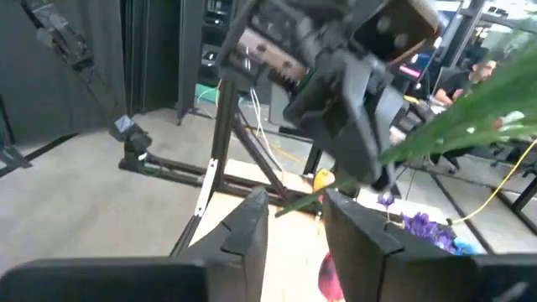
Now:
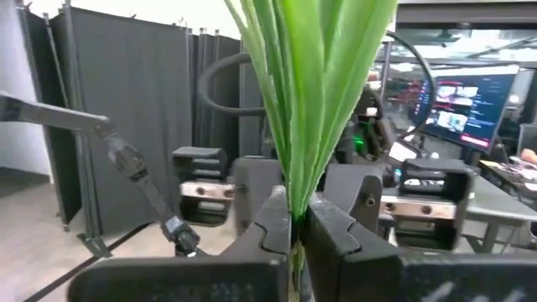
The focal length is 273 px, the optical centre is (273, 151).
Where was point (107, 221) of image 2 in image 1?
[21, 129]
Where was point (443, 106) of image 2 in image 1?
hidden
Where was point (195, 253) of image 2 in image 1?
[146, 155]
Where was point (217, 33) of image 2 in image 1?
out of view
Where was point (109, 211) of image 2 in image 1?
[22, 117]
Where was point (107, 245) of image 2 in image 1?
[24, 155]
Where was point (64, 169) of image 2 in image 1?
out of view
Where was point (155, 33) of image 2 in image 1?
out of view
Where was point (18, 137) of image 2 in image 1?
out of view
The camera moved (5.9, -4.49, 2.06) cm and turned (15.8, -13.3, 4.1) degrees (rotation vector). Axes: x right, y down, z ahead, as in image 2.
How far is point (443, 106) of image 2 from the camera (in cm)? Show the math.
Match in image 1: hidden, so can't triangulate
Estimated depth ≈ 121.9 cm
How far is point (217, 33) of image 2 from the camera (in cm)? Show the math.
Match in image 1: out of view, so can't triangulate
Estimated depth ≈ 257.5 cm
